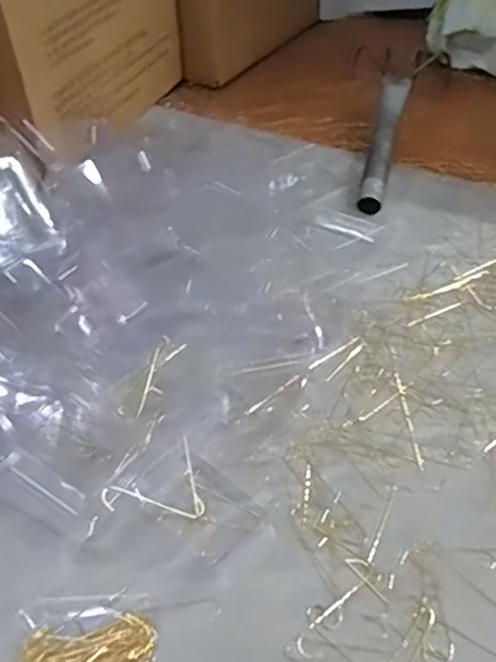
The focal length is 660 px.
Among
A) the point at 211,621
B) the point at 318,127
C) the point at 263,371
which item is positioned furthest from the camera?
the point at 318,127

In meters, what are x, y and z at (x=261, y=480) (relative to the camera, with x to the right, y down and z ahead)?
(0.008, 0.096, 0.437)

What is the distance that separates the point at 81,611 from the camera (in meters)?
0.386

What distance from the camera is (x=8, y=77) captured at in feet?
1.887

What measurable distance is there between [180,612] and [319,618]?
77 mm

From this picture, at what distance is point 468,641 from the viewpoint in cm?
36.8

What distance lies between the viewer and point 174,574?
39.6cm

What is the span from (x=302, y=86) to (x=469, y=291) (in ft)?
1.441

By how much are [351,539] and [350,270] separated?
0.237m

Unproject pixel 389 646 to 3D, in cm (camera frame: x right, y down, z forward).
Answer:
(7.5, 16.6, 36.5)

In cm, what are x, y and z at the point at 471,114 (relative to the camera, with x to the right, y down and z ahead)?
(26.7, -25.9, 77.6)

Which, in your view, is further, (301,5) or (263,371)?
(301,5)

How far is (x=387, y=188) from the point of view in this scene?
0.647 metres

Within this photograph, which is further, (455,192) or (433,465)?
(455,192)

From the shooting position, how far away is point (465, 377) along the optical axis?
1.599ft

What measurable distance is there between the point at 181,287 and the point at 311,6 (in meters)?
0.619

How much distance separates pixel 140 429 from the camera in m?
0.456

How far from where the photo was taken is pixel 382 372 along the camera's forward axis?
49.2 centimetres

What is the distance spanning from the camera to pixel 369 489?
427 mm

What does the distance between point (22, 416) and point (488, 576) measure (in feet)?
1.002

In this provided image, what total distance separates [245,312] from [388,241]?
6.33 inches

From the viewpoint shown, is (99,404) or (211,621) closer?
(211,621)

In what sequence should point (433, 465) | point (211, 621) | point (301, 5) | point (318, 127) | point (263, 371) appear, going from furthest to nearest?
point (301, 5) → point (318, 127) → point (263, 371) → point (433, 465) → point (211, 621)
